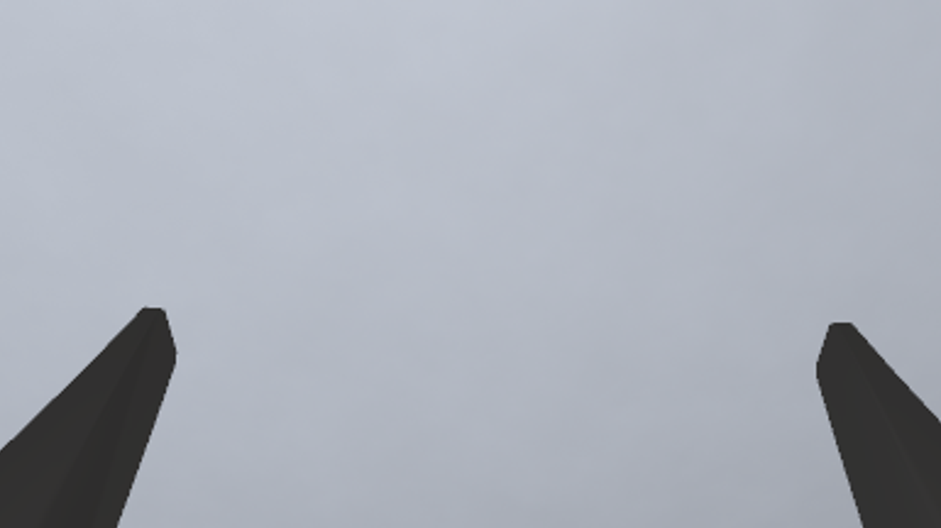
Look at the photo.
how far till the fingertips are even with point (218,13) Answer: approximately 283 mm
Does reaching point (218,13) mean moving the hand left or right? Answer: left
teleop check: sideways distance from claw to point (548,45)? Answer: right by 20 mm
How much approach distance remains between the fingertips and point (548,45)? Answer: approximately 296 mm
